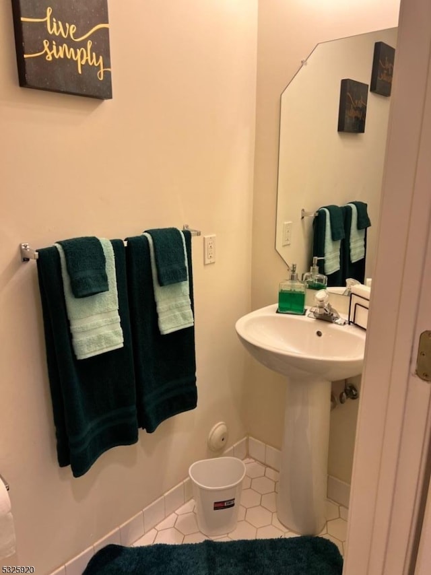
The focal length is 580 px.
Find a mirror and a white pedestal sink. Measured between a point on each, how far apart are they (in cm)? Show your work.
Mirror: pixel (328, 147), depth ≈ 200.8 cm
White pedestal sink: pixel (304, 401), depth ≈ 198.0 cm
Difference in the image plane ≈ 88.3 cm
Depth difference = 200.8 - 198.0 = 2.8 cm
Distance = √(difference in the image plane² + depth difference²) = √(88.3² + 2.8²) = 88.3 cm
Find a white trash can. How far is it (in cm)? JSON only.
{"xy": [217, 493], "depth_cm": 199.2}
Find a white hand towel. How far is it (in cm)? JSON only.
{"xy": [94, 312], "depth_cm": 165.3}
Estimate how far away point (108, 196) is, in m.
1.73
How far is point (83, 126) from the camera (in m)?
1.65
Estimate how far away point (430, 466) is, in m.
1.14
